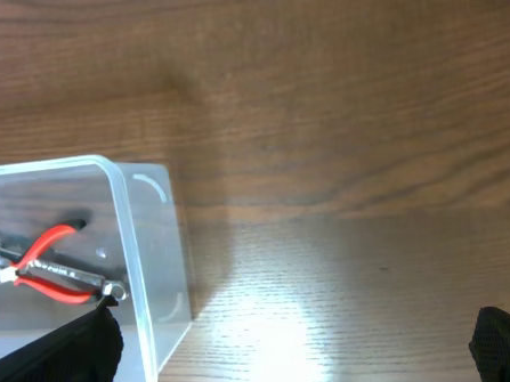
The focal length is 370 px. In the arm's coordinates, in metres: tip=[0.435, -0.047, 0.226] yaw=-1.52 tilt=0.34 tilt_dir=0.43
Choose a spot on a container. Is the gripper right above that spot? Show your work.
Container: pixel (3, 201)
Where the gripper would land: (329, 213)
Offset right in the image ≈ -0.328 m
Offset up in the image ≈ 0.006 m
Image right, in the arm's axes = (cos(yaw), sin(yaw)) = (cos(-1.52), sin(-1.52)) = (0.051, -0.999)
Image up, in the arm's axes = (-sin(yaw), cos(yaw)) = (0.999, 0.051)
Move = offset right · image right + offset up · image up = -0.328 · (0.051, -0.999) + 0.006 · (0.999, 0.051) = (-0.011, 0.328) m
Target = tip + move = (0.435, -0.047) + (-0.011, 0.328) = (0.424, 0.281) m
Distance to move = √((-0.011)² + 0.328²) = 0.328 m
Lined up (within 0.02 m)? 0.328 ≥ 0.02, so no
